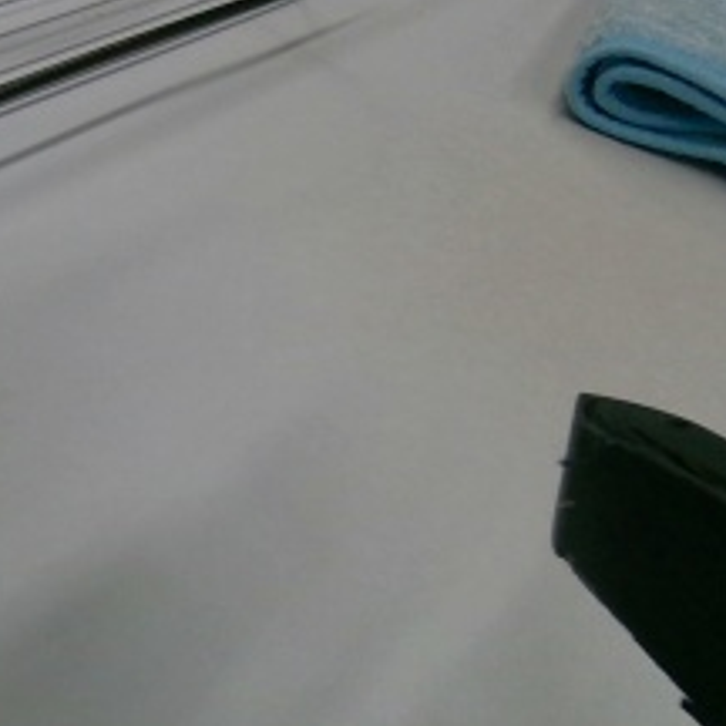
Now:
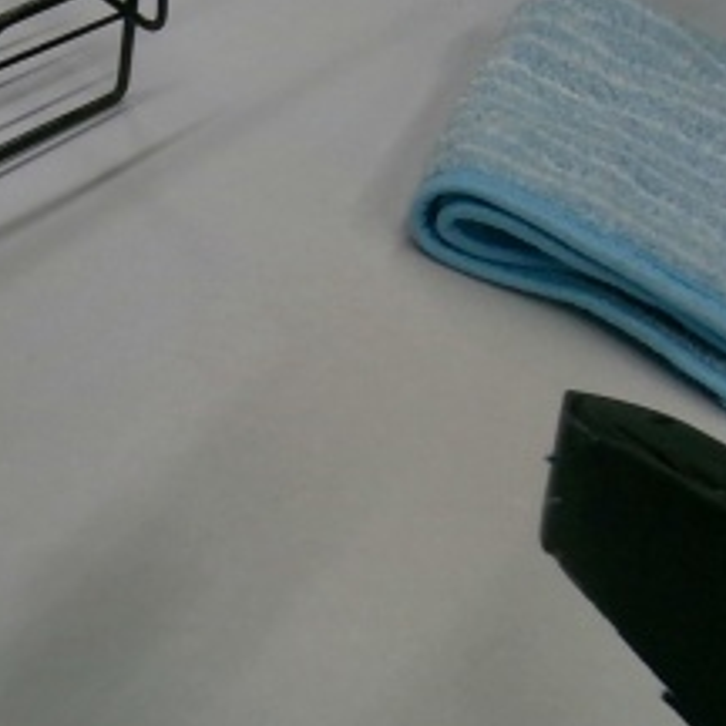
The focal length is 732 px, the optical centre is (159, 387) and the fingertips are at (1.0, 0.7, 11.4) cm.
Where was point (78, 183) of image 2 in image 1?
[266, 49]
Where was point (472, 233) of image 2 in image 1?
[627, 99]
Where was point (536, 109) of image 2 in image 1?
[685, 0]
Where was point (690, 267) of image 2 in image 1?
out of view
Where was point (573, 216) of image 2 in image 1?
out of view
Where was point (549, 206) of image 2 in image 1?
[709, 65]
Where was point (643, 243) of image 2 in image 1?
out of view
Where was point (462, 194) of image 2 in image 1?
[624, 57]
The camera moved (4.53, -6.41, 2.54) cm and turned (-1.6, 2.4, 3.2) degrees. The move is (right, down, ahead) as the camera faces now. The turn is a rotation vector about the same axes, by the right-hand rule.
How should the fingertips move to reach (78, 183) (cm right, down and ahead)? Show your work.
Match in image 1: (266, 49)
Lens distortion: small
With the camera's turn undone = (266, 49) rotated by (1.6, -2.4, -3.2) degrees = (216, 21)
Parallax in y = 21 - 183 = -162 px
Pixels from centre = 21 - 387 = -366 px
Depth = (focal length * move down - pixels from centre * move ahead) / parallax = (732 * (-6.41) - (-366) * 2.54) / (-162) = (-4692.12 - (-929.64)) / (-162) = -3762.48 / (-162) = 23.2 cm
Right of the camera = (x - centre x) * depth / focal length = (78 - 159) * 23.2 / 732 = -2.6 cm
Down from the camera = (y - centre y) * depth / focal length = (183 - 387) * 23.2 / 732 = -6.5 cm
From the fingertips = (right, down, depth) - fingertips = (-2.6, -6.5, 23.2) - (1.0, 0.7, 11.4) = (-3.6, -7.2, 11.8) cm
Would the fingertips close on that exact spot? no
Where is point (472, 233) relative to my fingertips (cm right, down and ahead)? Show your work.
Match in image 1: (627, 99)
Lens distortion: small
With the camera's turn undone = (627, 99) rotated by (1.6, -2.4, -3.2) degrees = (573, 58)
Parallax in y = 58 - 233 = -175 px
Pixels from centre = 58 - 387 = -329 px
Depth = (focal length * move down - pixels from centre * move ahead) / parallax = (732 * (-6.41) - (-329) * 2.54) / (-175) = (-4692.12 - (-835.66)) / (-175) = -3856.46 / (-175) = 22.0 cm
Right of the camera = (x - centre x) * depth / focal length = (472 - 159) * 22.0 / 732 = 9.4 cm
Down from the camera = (y - centre y) * depth / focal length = (233 - 387) * 22.0 / 732 = -4.6 cm
From the fingertips = (right, down, depth) - fingertips = (9.4, -4.6, 22.0) - (1.0, 0.7, 11.4) = (8.4, -5.3, 10.6) cm
Would the fingertips close on that exact spot? no
